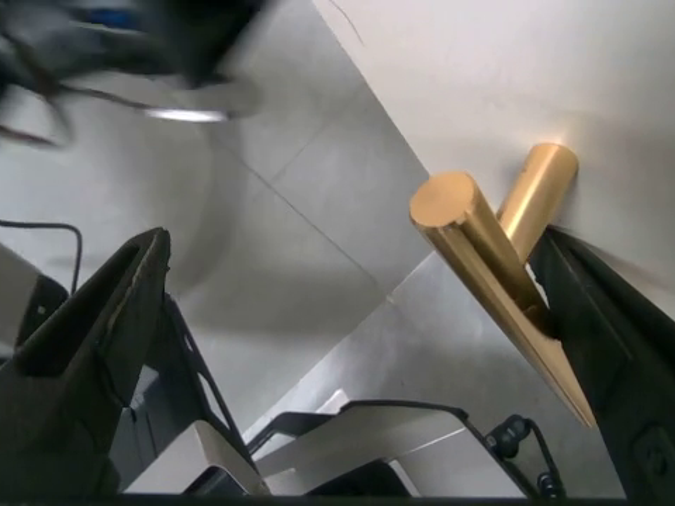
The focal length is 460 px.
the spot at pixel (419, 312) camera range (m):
0.88
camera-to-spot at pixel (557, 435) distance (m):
0.66
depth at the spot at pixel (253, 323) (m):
0.79
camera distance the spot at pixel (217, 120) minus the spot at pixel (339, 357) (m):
-0.36
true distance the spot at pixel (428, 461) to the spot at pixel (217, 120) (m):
0.48
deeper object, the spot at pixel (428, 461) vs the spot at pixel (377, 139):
spot at pixel (377, 139)
